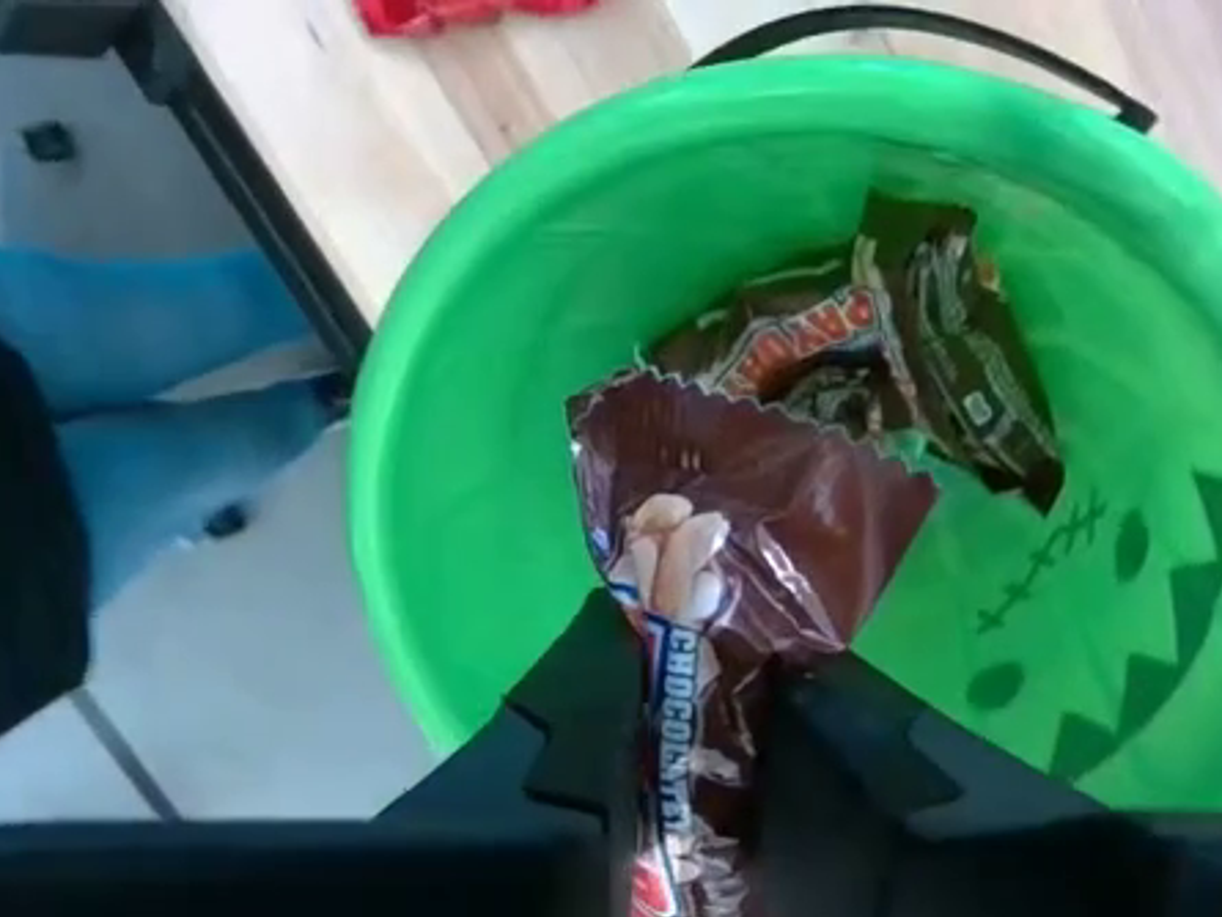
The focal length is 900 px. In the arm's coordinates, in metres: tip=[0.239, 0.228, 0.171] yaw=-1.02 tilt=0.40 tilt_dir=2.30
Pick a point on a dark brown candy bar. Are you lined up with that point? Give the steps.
Dark brown candy bar: at (984, 399)
Spot straight below the gripper: (708, 640)
Error right in the image ≈ 0.027 m
Error up in the image ≈ -0.010 m (measured in the arm's xy plane; from this camera angle, the point appears above the landing spot)
Image right, in the arm's axes = (cos(yaw), sin(yaw)) = (cos(-1.02), sin(-1.02)) = (0.523, -0.852)
Image up, in the arm's axes = (-sin(yaw), cos(yaw)) = (0.852, 0.523)
Move = error right · image right + error up · image up = 0.027 · (0.523, -0.852) + (-0.010) · (0.852, 0.523) = (0.006, -0.028) m
Target = tip + move = (0.239, 0.228) + (0.006, -0.028) = (0.245, 0.200) m
Distance to move = √(0.006² + (-0.028)²) = 0.029 m
Lined up (within 0.02 m)? 0.029 ≥ 0.02, so no
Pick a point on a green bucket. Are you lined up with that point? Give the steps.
Green bucket: at (1140, 632)
Spot straight below the gripper: (708, 640)
Error right in the image ≈ 0.062 m
Error up in the image ≈ -0.036 m
Image right, in the arm's axes = (cos(yaw), sin(yaw)) = (cos(-1.02), sin(-1.02)) = (0.523, -0.852)
Image up, in the arm's axes = (-sin(yaw), cos(yaw)) = (0.852, 0.523)
Move = error right · image right + error up · image up = 0.062 · (0.523, -0.852) + (-0.036) · (0.852, 0.523) = (0.002, -0.072) m
Target = tip + move = (0.239, 0.228) + (0.002, -0.072) = (0.241, 0.156) m
Distance to move = √(0.002² + (-0.072)²) = 0.072 m
Lined up (within 0.02 m)? 0.072 ≥ 0.02, so no
